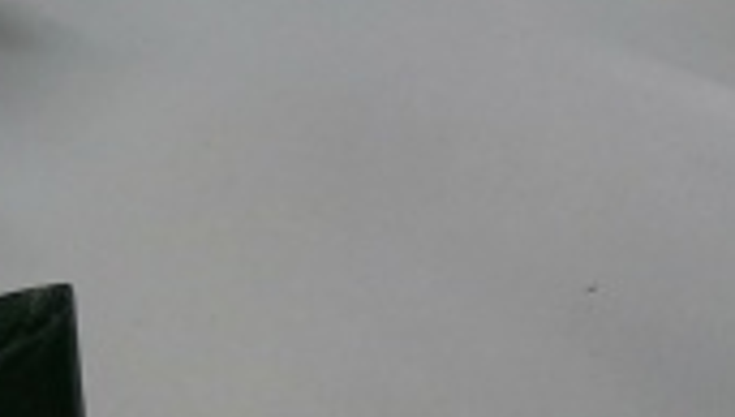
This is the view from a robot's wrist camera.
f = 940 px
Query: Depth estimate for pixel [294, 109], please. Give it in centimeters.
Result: 29.3 centimeters
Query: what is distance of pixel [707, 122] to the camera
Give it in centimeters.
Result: 23.0 centimeters
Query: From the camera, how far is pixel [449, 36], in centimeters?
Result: 29.3 centimeters
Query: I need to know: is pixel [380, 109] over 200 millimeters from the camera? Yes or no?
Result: Yes
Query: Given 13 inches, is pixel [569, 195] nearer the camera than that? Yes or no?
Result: Yes
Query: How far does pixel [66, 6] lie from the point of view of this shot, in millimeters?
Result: 399 millimeters
